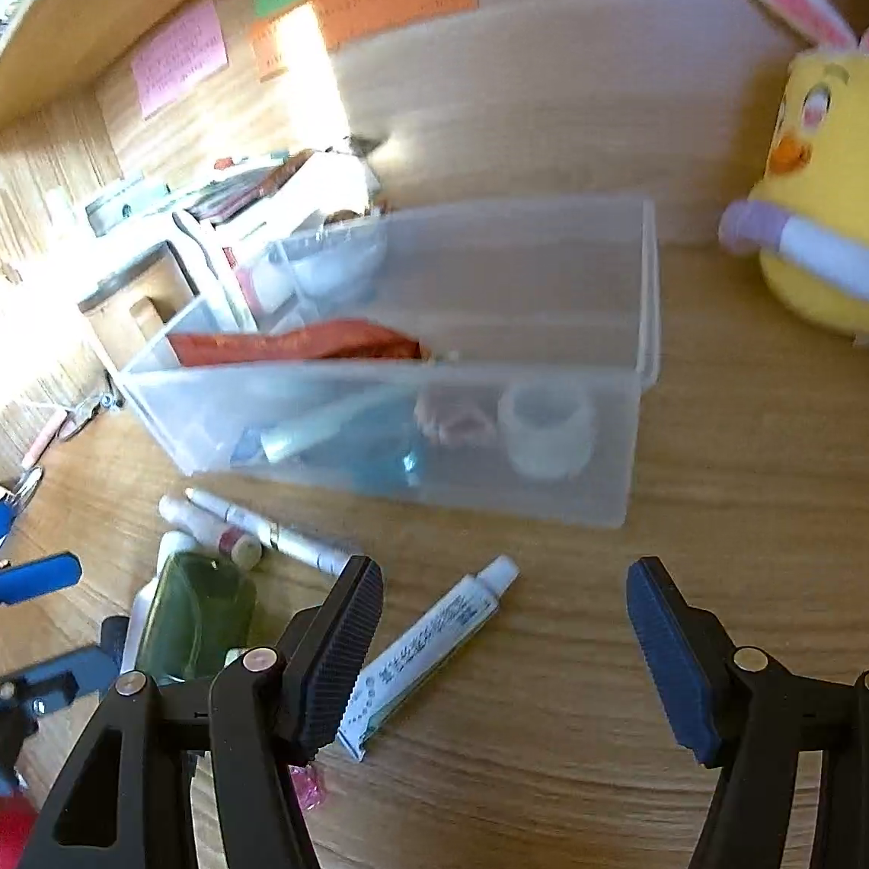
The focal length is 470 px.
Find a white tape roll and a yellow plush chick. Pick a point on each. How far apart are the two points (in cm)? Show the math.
White tape roll: pixel (546, 420), depth ~ 13.6 cm
Yellow plush chick: pixel (846, 145), depth ~ 14.0 cm
Gap in the image plane ~ 20.1 cm
Depth gap = 14.0 - 13.6 = 0.4 cm
Distance = sqrt(gap in the image plane**2 + depth gap**2) = sqrt(20.1**2 + 0.4**2) = 20.1 cm
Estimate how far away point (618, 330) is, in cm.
25.7
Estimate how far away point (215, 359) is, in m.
0.181
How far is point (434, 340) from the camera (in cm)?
28.4
